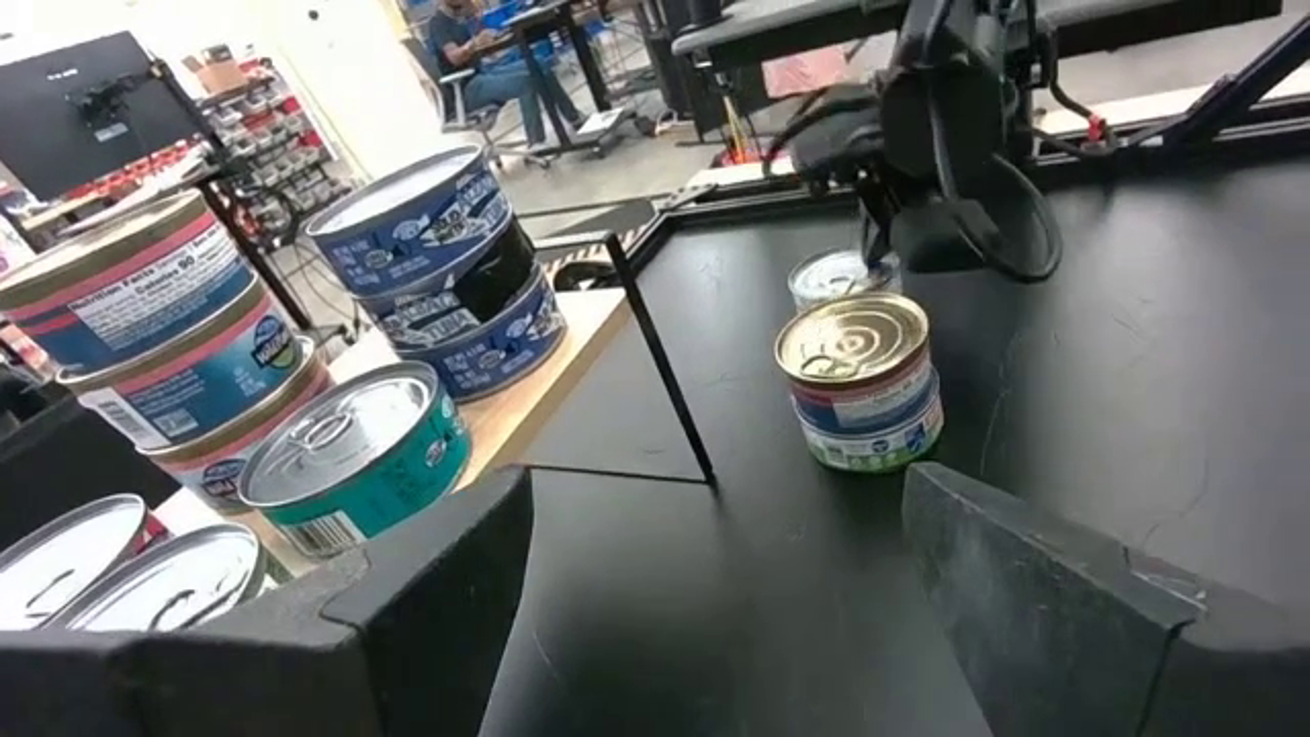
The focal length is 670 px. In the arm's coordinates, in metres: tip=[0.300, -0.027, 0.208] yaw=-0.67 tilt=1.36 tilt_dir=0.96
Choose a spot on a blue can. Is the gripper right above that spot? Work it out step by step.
Blue can: at (170, 396)
Spot straight below the gripper: below the image
Error right in the image ≈ -0.218 m
Error up in the image ≈ 0.136 m
Image right, in the arm's axes = (cos(yaw), sin(yaw)) = (cos(-0.67), sin(-0.67)) = (0.784, -0.621)
Image up, in the arm's axes = (-sin(yaw), cos(yaw)) = (0.621, 0.784)
Move = error right * image right + error up * image up = -0.218 * (0.784, -0.621) + 0.136 * (0.621, 0.784) = (-0.086, 0.242) m
New position = tip + move = (0.300, -0.027) + (-0.086, 0.242) = (0.214, 0.215) m
Distance to move = sqrt((-0.086)^2 + 0.242^2) = 0.257 m
Lined up (within 0.02 m)? 0.257 >= 0.02, so no
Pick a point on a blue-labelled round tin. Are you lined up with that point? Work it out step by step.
Blue-labelled round tin: at (424, 215)
Spot straight below the gripper: below the image
Error right in the image ≈ -0.105 m
Error up in the image ≈ 0.179 m
Image right, in the arm's axes = (cos(yaw), sin(yaw)) = (cos(-0.67), sin(-0.67)) = (0.784, -0.621)
Image up, in the arm's axes = (-sin(yaw), cos(yaw)) = (0.621, 0.784)
Move = error right * image right + error up * image up = -0.105 * (0.784, -0.621) + 0.179 * (0.621, 0.784) = (0.029, 0.206) m
New position = tip + move = (0.300, -0.027) + (0.029, 0.206) = (0.329, 0.179) m
Distance to move = sqrt(0.029^2 + 0.206^2) = 0.208 m
Lined up (within 0.02 m)? 0.208 >= 0.02, so no
